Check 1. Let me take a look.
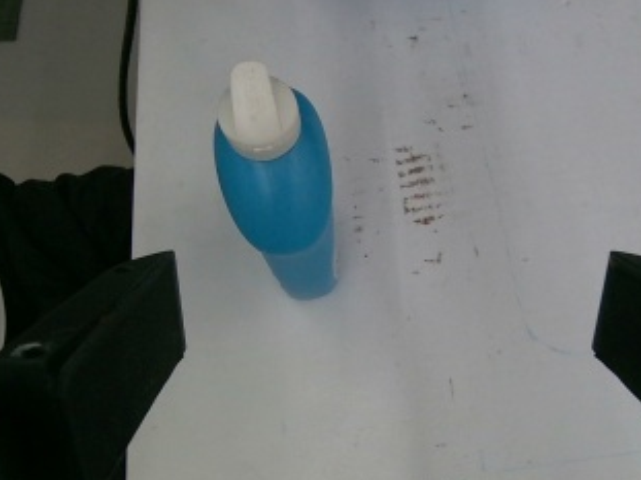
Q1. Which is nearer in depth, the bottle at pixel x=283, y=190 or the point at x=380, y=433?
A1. the bottle at pixel x=283, y=190

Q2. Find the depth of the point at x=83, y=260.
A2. 48.4 centimeters

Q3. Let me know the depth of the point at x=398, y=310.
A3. 34.2 centimeters

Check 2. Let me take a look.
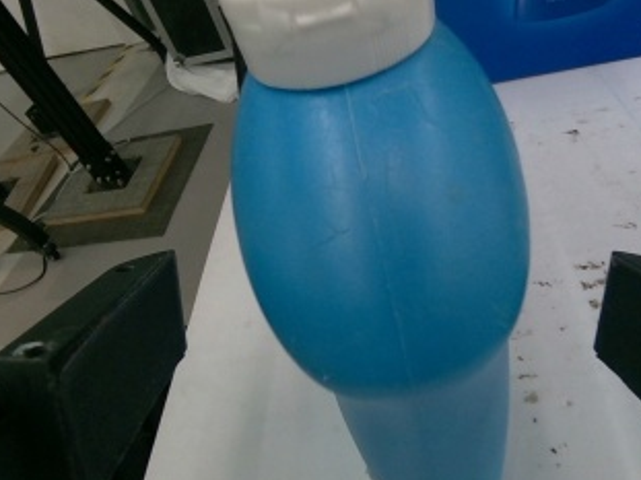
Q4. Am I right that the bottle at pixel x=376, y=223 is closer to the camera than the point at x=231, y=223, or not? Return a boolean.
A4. true

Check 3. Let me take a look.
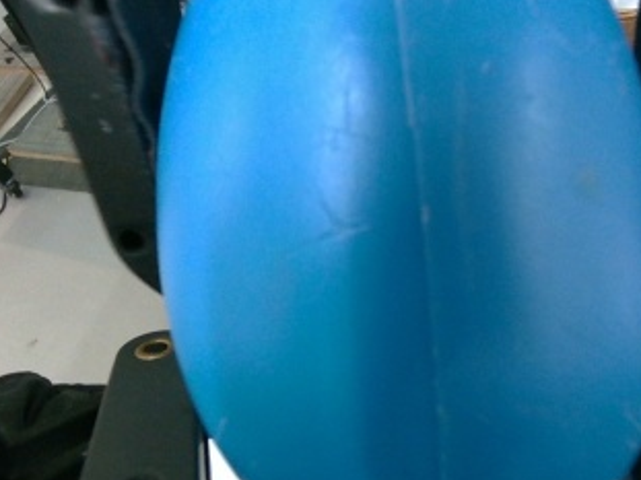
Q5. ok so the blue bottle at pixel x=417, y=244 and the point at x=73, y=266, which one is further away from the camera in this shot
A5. the point at x=73, y=266

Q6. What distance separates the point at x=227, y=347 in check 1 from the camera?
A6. 34.4 centimeters

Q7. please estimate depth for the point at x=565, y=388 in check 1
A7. 31.7 centimeters

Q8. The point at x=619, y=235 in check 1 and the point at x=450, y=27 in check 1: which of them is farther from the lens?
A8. the point at x=450, y=27 in check 1

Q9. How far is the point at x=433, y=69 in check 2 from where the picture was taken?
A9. 6.6 centimeters

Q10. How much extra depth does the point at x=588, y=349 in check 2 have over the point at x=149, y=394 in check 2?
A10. 11.9 centimeters

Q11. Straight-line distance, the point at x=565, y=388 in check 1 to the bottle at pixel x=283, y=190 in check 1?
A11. 26.4 centimeters

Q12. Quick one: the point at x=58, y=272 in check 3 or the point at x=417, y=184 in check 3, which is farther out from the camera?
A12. the point at x=58, y=272 in check 3

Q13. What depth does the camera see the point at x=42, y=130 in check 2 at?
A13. 205.0 centimeters

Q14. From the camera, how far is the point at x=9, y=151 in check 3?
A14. 150.1 centimeters

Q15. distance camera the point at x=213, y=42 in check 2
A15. 191.3 centimeters

